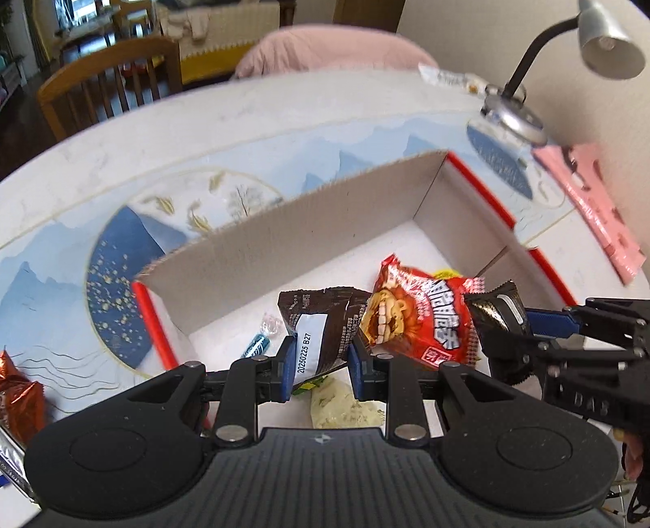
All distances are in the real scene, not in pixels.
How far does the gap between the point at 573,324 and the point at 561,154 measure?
57.8 cm

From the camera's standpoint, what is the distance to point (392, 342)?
0.231 m

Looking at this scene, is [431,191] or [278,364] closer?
[278,364]

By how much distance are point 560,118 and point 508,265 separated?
66.7 cm

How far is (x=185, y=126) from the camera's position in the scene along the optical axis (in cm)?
37.8

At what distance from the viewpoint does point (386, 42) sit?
0.583 m

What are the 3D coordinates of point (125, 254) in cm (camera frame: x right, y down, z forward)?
(-20.8, -1.7, 27.4)

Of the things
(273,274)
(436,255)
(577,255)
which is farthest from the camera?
(577,255)

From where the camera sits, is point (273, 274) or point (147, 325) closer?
point (147, 325)

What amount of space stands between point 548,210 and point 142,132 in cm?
66.2

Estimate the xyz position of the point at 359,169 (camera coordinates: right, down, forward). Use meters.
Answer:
(0.048, -0.128, 0.372)

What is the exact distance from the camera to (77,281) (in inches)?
9.87

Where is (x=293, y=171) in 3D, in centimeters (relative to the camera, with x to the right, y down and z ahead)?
(-3.4, -12.0, 35.5)

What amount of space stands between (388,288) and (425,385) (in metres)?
0.159

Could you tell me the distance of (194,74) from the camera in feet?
4.617

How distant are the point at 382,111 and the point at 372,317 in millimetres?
373

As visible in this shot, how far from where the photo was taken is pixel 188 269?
0.180 meters

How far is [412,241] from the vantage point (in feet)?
1.066

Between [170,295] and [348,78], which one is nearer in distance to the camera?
[170,295]

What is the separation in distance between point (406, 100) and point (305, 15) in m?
1.701

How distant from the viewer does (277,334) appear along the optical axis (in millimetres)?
254

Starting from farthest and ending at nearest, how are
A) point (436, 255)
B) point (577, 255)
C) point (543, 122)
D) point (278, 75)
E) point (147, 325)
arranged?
point (543, 122)
point (278, 75)
point (577, 255)
point (436, 255)
point (147, 325)

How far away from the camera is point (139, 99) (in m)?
0.679
